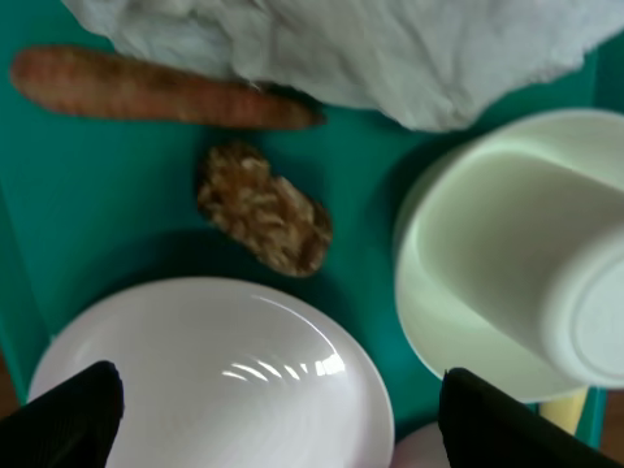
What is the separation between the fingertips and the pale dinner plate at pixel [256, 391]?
14 cm
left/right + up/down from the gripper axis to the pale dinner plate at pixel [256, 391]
Left 1 cm, down 10 cm
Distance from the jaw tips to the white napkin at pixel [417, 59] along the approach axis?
8 cm
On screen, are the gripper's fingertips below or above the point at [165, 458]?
Above
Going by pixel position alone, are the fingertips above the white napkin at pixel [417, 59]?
No
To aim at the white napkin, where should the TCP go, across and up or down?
Right 5 cm, up 6 cm
